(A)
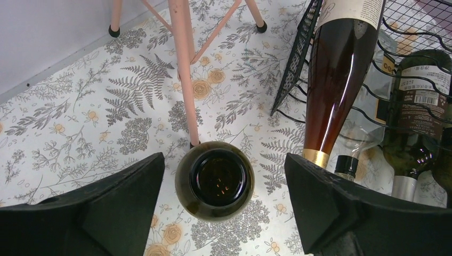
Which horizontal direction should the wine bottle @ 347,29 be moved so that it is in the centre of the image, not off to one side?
Left.
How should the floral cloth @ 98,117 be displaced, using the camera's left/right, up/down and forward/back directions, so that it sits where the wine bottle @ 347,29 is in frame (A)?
Right: 367 mm, then up: 96 mm, then back: 135 mm.
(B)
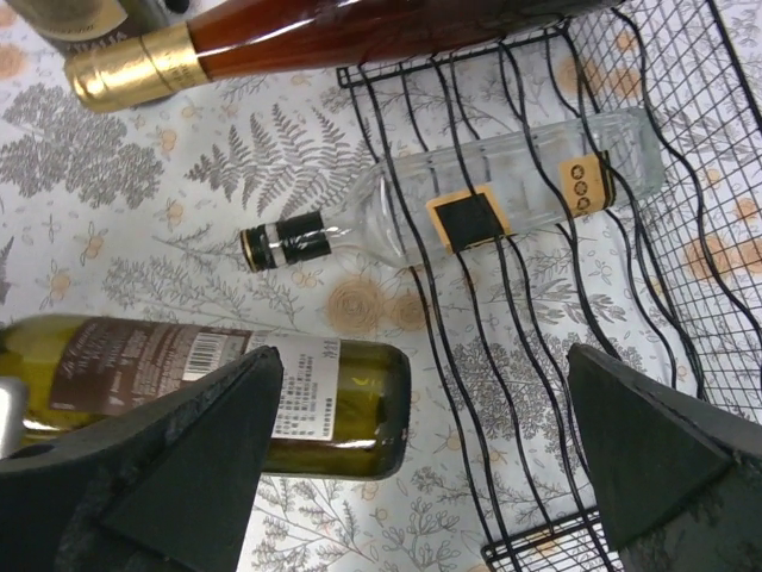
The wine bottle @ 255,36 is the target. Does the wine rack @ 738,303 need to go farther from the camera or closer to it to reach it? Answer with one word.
Closer.
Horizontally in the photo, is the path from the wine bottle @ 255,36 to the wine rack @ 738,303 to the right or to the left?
Right.
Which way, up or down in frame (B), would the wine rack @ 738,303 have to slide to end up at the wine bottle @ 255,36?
Up.
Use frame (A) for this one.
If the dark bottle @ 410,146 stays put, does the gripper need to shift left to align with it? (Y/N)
N.
